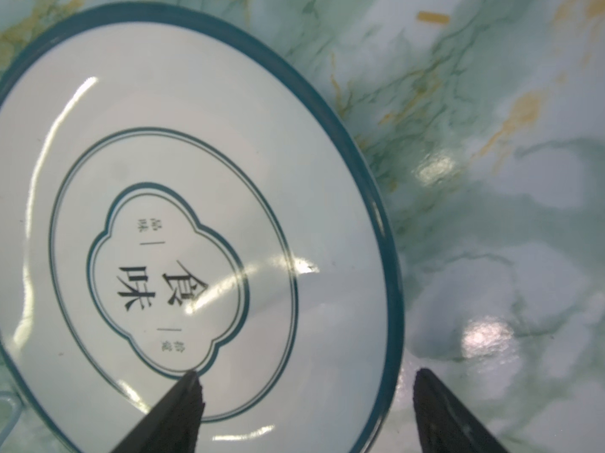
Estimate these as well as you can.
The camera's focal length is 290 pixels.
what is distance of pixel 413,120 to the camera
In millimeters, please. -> It's 92 millimetres away.
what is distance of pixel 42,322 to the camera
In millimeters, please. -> It's 137 millimetres away.
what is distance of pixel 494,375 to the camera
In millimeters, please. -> It's 100 millimetres away.
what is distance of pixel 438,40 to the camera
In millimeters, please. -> It's 86 millimetres away.
